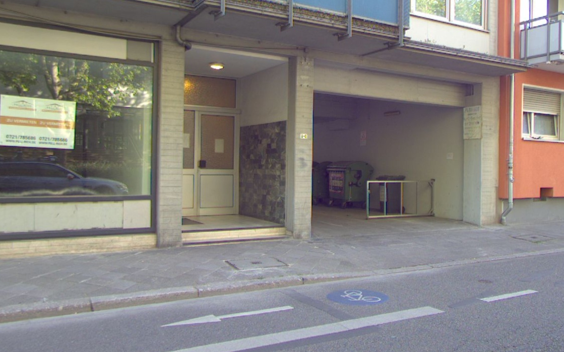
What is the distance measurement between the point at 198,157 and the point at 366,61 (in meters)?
4.16

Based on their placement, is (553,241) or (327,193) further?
(327,193)

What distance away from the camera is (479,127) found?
1198cm

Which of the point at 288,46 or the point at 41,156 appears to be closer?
the point at 288,46

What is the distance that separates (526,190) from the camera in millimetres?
12632

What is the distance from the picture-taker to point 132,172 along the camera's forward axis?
921 centimetres

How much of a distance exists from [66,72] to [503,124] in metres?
9.93

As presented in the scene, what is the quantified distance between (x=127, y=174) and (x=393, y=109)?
844 centimetres

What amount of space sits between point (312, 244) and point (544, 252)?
14.1 feet

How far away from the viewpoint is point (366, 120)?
15981 mm

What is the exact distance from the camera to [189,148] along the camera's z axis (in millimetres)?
11033

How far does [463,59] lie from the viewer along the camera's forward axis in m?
10.6

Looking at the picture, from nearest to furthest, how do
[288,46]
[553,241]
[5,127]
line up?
[5,127] < [288,46] < [553,241]

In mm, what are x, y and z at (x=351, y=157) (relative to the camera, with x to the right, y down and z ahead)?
(2125, -544, 15210)

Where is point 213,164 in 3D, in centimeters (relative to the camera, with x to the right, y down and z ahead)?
(-154, -26, 1131)

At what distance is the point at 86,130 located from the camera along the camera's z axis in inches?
607

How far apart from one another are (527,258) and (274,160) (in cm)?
483

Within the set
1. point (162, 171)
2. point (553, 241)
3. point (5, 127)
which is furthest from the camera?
point (553, 241)

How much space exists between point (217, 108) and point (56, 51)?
14.0ft

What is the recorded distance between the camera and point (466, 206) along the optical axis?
12.3 m

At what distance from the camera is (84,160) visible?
1565 cm

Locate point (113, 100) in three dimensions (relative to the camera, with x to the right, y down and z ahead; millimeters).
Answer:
(-3802, -1632, 11237)

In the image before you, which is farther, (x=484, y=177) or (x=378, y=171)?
(x=378, y=171)
